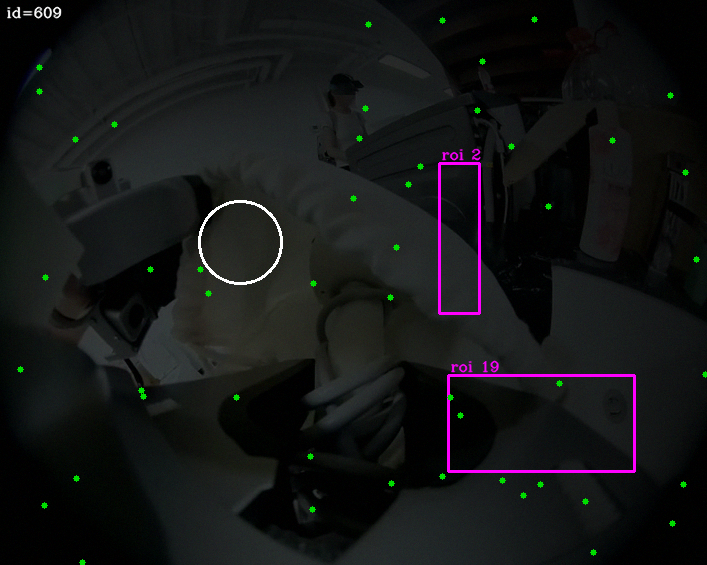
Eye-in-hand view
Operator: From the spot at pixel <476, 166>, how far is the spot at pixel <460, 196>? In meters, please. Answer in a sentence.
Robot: The vector from the spot at pixel <476, 166> to the spot at pixel <460, 196> has a length of 0.098 meters.
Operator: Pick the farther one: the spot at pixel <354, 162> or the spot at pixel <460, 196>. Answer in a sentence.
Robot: Depth comparison of the spot at pixel <354, 162> and the spot at pixel <460, 196>: the farther is the spot at pixel <354, 162>.
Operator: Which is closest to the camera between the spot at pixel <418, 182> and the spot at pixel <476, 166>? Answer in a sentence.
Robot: Of the spot at pixel <418, 182> and the spot at pixel <476, 166>, the shallower in depth is the spot at pixel <476, 166>.
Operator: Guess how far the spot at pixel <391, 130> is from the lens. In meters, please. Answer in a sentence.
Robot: From where the picture was taken, the spot at pixel <391, 130> is about 0.410 meters away.
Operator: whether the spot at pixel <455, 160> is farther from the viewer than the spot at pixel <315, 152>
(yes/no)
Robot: no
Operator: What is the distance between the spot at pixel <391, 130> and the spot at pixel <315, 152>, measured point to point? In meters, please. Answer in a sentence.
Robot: The straight-line distance between the spot at pixel <391, 130> and the spot at pixel <315, 152> is 1.655 meters.
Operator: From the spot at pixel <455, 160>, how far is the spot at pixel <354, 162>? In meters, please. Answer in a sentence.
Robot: The spot at pixel <455, 160> and the spot at pixel <354, 162> are 0.406 meters apart.
